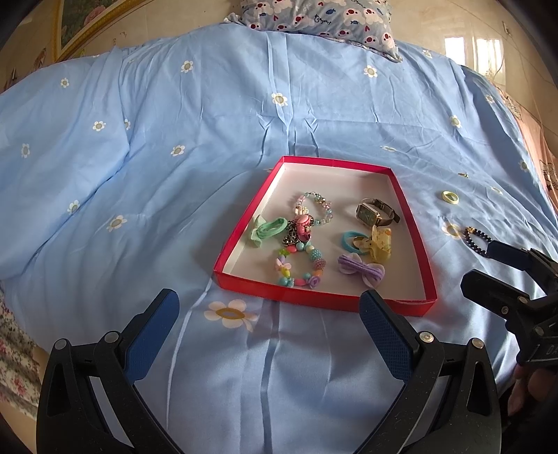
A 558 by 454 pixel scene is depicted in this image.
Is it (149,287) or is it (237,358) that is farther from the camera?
(149,287)

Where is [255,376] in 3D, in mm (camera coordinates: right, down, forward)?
(-10, 106, 130)

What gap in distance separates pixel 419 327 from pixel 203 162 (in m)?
0.53

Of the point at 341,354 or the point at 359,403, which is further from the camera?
the point at 341,354

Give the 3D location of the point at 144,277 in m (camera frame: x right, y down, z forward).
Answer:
(-0.143, 0.054, 0.213)

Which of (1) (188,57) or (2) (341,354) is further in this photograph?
(1) (188,57)

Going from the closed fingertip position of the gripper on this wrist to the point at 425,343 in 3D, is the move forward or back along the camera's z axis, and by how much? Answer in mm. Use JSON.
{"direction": "back", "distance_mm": 74}

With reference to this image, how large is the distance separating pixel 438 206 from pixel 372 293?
31.3 cm

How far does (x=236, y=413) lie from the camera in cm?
10.5

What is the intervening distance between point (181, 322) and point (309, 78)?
66.7cm

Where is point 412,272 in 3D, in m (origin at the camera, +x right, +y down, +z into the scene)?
(0.158, 0.047, 0.196)

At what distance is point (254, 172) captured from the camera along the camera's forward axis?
40.5 cm

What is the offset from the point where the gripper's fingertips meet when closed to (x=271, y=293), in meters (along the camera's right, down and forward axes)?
(0.002, 0.023, 0.058)

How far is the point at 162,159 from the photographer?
0.55 metres

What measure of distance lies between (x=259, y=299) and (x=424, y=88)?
2.588ft

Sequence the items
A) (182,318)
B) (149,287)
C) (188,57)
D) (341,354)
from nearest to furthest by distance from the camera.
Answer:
1. (341,354)
2. (182,318)
3. (149,287)
4. (188,57)

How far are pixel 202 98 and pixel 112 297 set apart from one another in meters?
0.59

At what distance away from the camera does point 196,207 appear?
0.32m

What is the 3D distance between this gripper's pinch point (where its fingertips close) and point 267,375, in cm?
7.2

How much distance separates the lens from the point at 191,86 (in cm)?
53.5

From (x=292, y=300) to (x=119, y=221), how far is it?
36.2cm

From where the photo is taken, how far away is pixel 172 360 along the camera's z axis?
0.445ft

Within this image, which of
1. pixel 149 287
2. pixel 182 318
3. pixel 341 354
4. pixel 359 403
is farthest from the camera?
pixel 149 287

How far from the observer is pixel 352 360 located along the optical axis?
135 mm

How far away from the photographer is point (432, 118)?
18.39 inches

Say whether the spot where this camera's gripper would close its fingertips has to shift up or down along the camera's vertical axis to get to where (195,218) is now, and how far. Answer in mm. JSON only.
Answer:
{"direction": "up", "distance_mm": 50}

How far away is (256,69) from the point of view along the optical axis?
0.50m
